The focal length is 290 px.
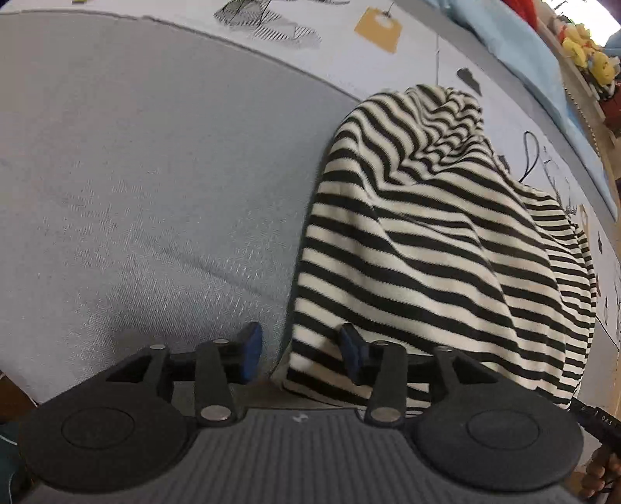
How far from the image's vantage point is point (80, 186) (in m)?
0.153

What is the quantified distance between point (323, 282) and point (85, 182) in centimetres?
17.7

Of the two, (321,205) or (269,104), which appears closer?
(321,205)

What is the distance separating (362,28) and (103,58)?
30.6 cm

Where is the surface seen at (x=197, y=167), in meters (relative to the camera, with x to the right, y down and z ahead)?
(-0.073, -0.064, 0.183)

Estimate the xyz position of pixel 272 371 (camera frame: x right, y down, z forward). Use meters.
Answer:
(-0.020, 0.071, 0.173)

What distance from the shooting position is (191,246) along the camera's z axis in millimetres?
173

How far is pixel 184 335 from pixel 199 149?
0.418ft

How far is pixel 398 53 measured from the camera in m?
0.288

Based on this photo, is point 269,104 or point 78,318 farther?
point 269,104

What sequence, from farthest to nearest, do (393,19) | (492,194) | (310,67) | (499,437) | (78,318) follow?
(393,19)
(310,67)
(492,194)
(78,318)
(499,437)

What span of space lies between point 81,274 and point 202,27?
25.4cm

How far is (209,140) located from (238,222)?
2.64 inches

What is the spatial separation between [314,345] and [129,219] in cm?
14.0

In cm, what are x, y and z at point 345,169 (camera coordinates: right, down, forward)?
(2.6, -5.7, 17.3)

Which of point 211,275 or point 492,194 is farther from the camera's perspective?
point 492,194

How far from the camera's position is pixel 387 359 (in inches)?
3.34

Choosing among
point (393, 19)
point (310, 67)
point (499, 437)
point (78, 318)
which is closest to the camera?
point (499, 437)

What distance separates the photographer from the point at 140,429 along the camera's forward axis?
0.049 metres

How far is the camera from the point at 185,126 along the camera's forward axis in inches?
7.30

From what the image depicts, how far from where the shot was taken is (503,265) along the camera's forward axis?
8.13 inches

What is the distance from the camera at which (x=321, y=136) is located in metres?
0.219

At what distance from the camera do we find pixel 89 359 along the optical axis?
0.451 feet
